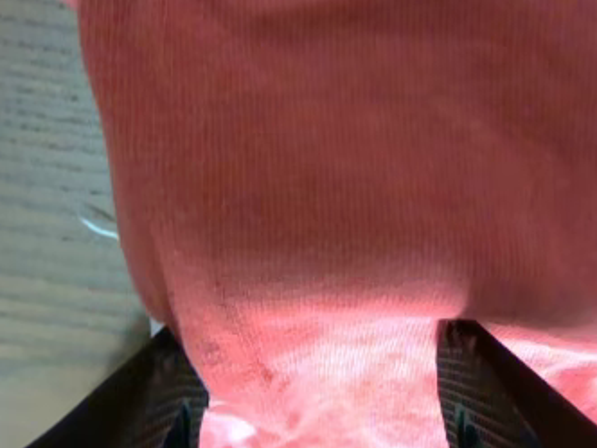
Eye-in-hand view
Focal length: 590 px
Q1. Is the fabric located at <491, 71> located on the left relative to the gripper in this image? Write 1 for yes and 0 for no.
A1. 0

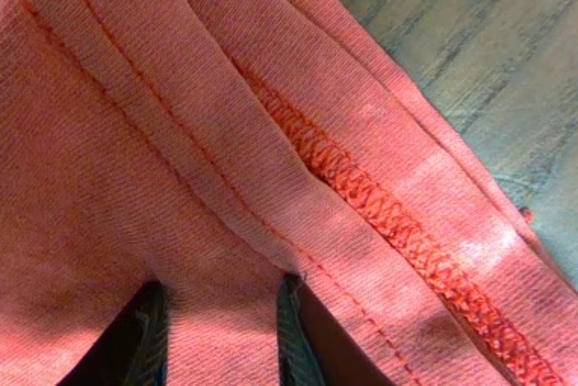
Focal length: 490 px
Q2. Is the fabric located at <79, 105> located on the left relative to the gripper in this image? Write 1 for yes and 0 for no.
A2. 1

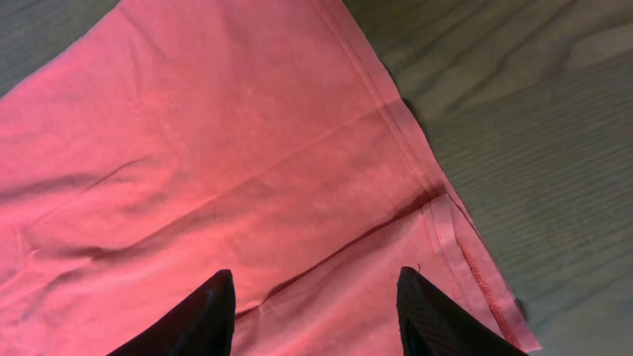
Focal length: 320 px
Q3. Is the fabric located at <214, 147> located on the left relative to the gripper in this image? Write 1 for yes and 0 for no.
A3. 1

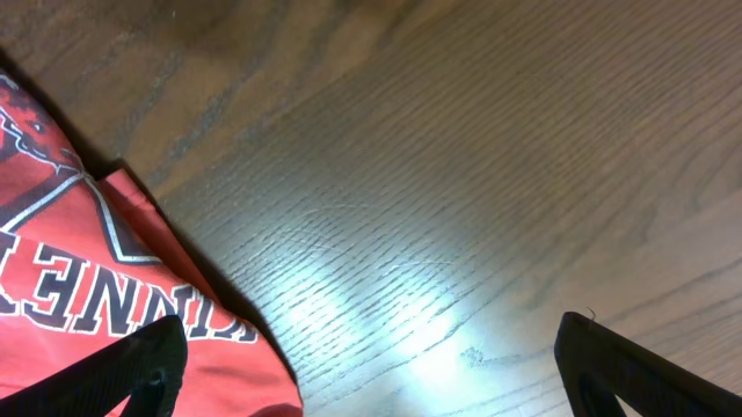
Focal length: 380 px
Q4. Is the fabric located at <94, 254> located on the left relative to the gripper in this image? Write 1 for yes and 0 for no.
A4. 1

